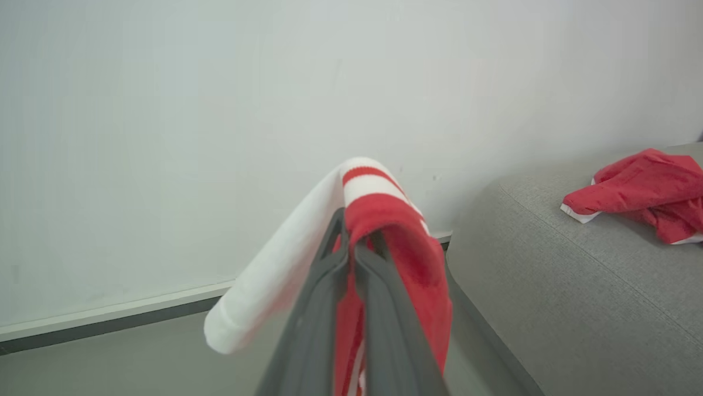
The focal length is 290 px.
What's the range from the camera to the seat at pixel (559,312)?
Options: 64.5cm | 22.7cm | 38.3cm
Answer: 38.3cm
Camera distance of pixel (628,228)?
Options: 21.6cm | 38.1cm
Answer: 38.1cm
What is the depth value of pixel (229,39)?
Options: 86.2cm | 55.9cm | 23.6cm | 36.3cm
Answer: 36.3cm
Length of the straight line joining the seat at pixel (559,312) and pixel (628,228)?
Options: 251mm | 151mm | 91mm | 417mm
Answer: 151mm
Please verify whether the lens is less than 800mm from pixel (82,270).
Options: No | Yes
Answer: Yes
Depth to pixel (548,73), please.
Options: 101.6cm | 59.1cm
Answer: 59.1cm
